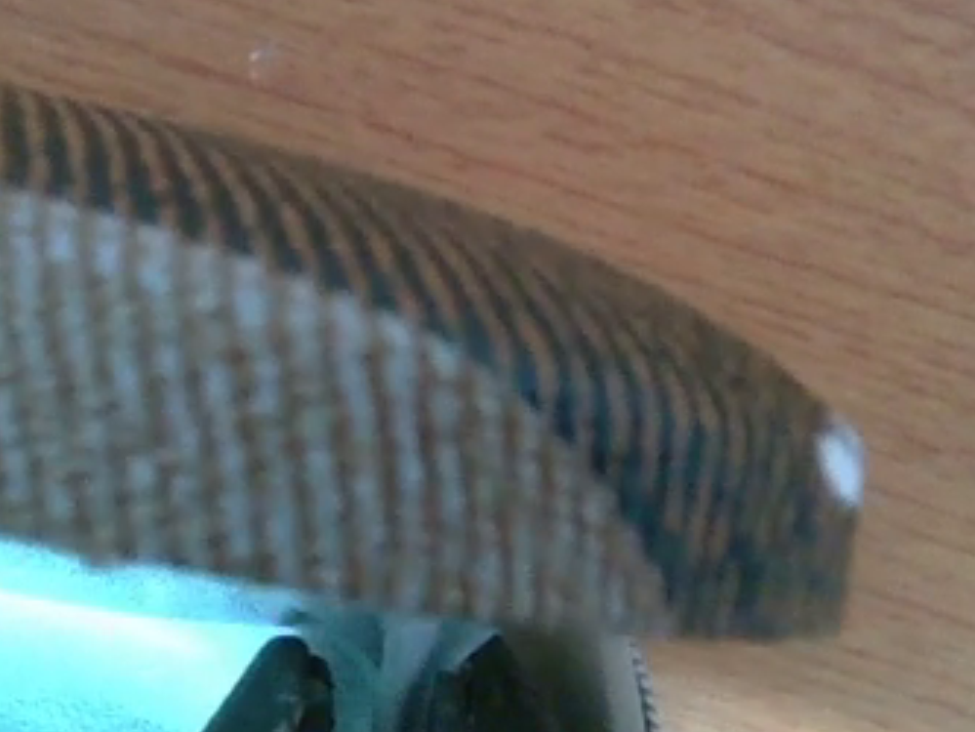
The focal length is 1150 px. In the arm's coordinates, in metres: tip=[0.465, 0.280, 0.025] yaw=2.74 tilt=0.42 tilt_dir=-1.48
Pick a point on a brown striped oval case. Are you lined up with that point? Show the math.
Brown striped oval case: pixel (414, 464)
Spot straight below the gripper: (388, 680)
Error right in the image ≈ 0.005 m
Error up in the image ≈ 0.023 m
Image right, in the arm's axes = (cos(yaw), sin(yaw)) = (cos(2.74), sin(2.74)) = (-0.920, 0.391)
Image up, in the arm's axes = (-sin(yaw), cos(yaw)) = (-0.391, -0.920)
Move = error right × image right + error up × image up = 0.005 × (-0.920, 0.391) + 0.023 × (-0.391, -0.920) = (-0.014, -0.019) m
Goal = tip + move = (0.465, 0.280) + (-0.014, -0.019) = (0.451, 0.261) m
Distance to move = √((-0.014)² + (-0.019)²) = 0.024 m
Lined up (within 0.02 m)? 0.024 ≥ 0.02, so no
